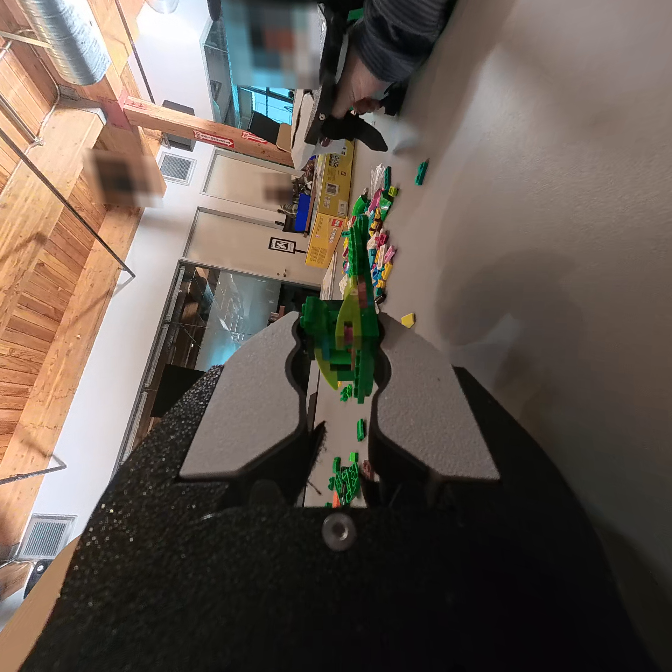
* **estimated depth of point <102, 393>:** 11.2 feet.
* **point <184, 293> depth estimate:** 13.3 feet.
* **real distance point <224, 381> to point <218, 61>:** 20.9 feet.
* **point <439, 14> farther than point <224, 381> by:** 0.4 feet.
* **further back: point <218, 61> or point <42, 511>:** Point <218, 61>.
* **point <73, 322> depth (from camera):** 11.4 feet.
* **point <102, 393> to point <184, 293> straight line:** 5.2 feet.
